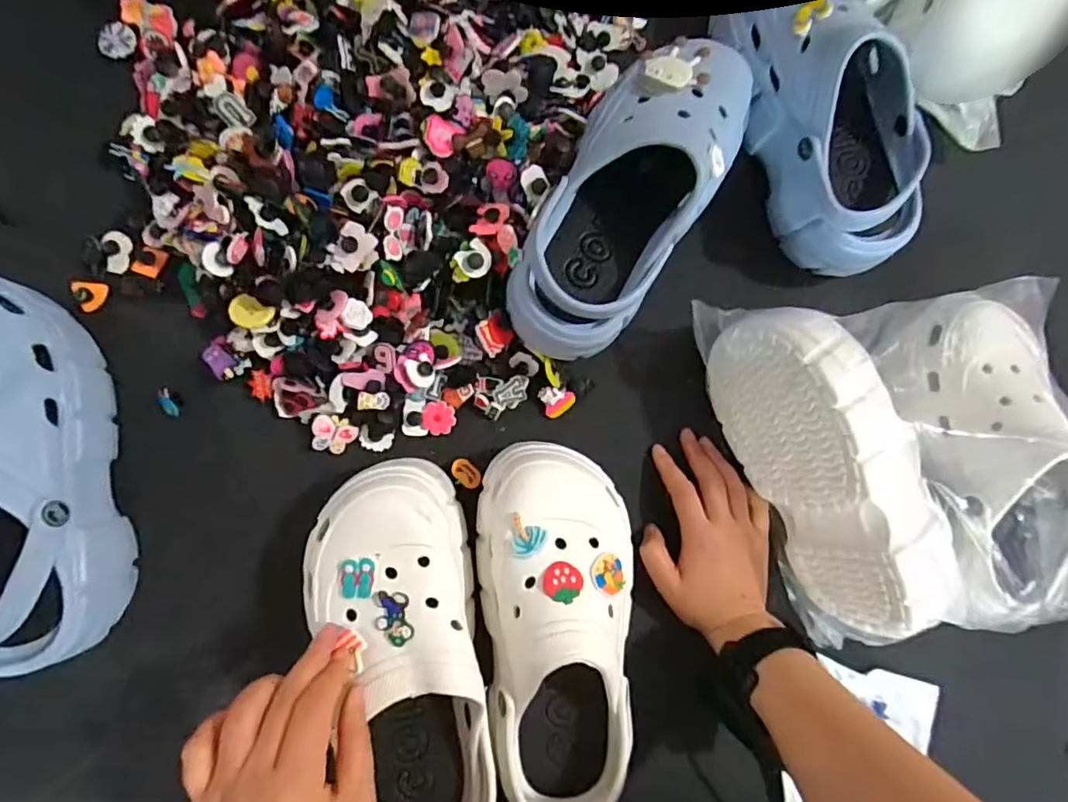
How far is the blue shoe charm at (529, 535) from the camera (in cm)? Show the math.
Opposite edges: (519, 514), (519, 558)
Real size ≈ 2.9 cm
Size in the image = 558 − 514 = 44 px
Focal length ≈ 550 px
Distance = focal length × real size / size in the image = 550 × 2.9 / 44 = 36.2 cm
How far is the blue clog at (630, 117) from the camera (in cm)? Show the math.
Opposite edges: (716, 41), (542, 354)
Real size ≈ 26.6 cm
Size in the image = √((716 − 542)² + (354 − 41)²) = 358 px
Distance = focal length × real size / size in the image = 550 × 26.6 / 358 = 40.9 cm
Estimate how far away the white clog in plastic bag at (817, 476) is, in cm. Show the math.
Opposite edges: (761, 310), (912, 636)
Real size ≈ 27.2 cm
Size in the image = √((912 − 761)² + (636 − 310)²) = 359 px
Distance = focal length × real size / size in the image = 550 × 27.2 / 359 = 41.7 cm
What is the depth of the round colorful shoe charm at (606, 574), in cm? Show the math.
Opposite edges: (609, 553), (609, 595)
Real size ≈ 2.8 cm
Size in the image = 595 − 553 = 42 px
Distance = focal length × real size / size in the image = 550 × 2.8 / 42 = 36.7 cm
